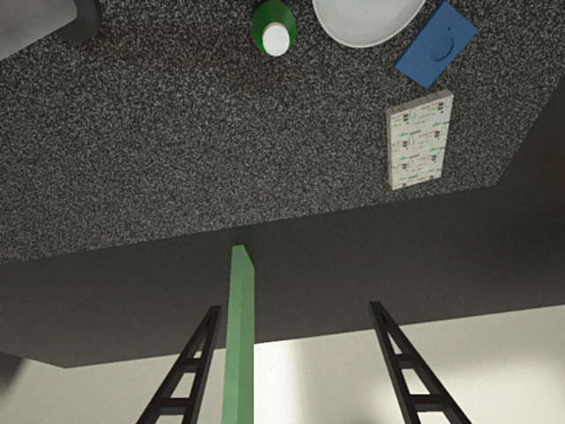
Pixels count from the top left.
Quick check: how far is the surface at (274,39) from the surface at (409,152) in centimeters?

40.0 cm.

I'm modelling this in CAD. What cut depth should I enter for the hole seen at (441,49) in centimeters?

0.6 cm.

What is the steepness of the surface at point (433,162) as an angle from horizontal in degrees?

0°.

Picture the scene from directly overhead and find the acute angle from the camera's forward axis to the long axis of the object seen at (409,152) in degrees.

15°.

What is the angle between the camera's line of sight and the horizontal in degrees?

42°.

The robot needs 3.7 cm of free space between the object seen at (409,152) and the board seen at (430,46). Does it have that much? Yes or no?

No.

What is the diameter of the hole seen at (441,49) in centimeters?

3.7 cm.

